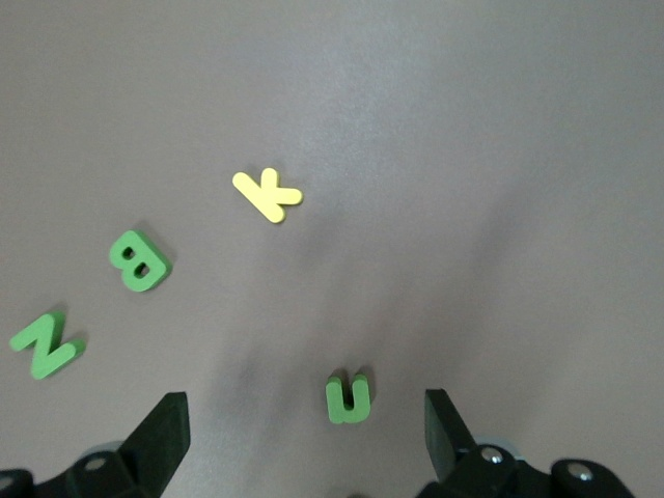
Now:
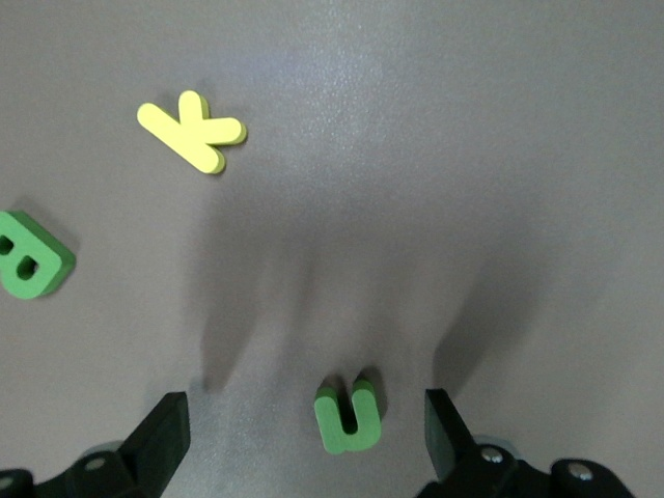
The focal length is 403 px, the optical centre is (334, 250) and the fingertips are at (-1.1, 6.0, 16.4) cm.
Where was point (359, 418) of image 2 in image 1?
[355, 400]
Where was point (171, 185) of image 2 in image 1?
[246, 226]
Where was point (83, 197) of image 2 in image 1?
[184, 227]
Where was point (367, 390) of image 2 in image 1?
[363, 381]
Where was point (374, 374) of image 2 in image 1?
[368, 370]
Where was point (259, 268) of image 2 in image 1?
[298, 288]
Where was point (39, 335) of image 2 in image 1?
[139, 317]
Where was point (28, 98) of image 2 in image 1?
[158, 157]
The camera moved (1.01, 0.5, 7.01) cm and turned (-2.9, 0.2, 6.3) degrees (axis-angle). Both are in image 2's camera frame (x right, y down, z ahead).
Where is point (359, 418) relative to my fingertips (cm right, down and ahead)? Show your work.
In image 1: (355, 400)
Lens distortion: small
Without the rotation = (355, 400) rotated by (2.9, -0.2, -6.3) degrees = (368, 374)
Parallax in y = 374 − 418 = -44 px
Pixels from centre = 374 − 250 = 124 px
Depth = (focal length × move down − pixels from centre × move ahead) / parallax = (403 × 0.5 − 124 × 7.01) / (-44) = (201.5 − 869.24) / (-44) = -667.74 / (-44) = 15.2 cm
Right of the camera = (x − centre x) × depth / focal length = (359 − 334) × 15.2 / 403 = 0.9 cm
Down from the camera = (y − centre y) × depth / focal length = (418 − 250) × 15.2 / 403 = 6.3 cm
From the fingertips = (right, down, depth) − fingertips = (0.9, 6.3, 15.2) − (-1.1, 6.0, 16.4) = (2.0, 0.3, -1.2) cm
Would the fingertips close on that exact spot? maybe
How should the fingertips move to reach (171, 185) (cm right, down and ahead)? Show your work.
In image 1: (246, 226)
Lens distortion: small
Without the rotation = (246, 226) rotated by (2.9, -0.2, -6.3) degrees = (241, 215)
Parallax in x = 241 − 171 = 70 px
Pixels from centre = 241 − 334 = -93 px
Depth = (focal length × move right − pixels from centre × move ahead) / parallax = (403 × 1.01 − (-93) × 7.01) / 70 = (407.03 − (-651.93)) / 70 = 1058.96 / 70 = 15.1 cm
Right of the camera = (x − centre x) × depth / focal length = (171 − 334) × 15.1 / 403 = -6.1 cm
Down from the camera = (y − centre y) × depth / focal length = (185 − 250) × 15.1 / 403 = -2.4 cm
From the fingertips = (right, down, depth) − fingertips = (-6.1, -2.4, 15.1) − (-1.1, 6.0, 16.4) = (-5.0, -8.4, -1.3) cm
Would the fingertips close on that exact spot? no
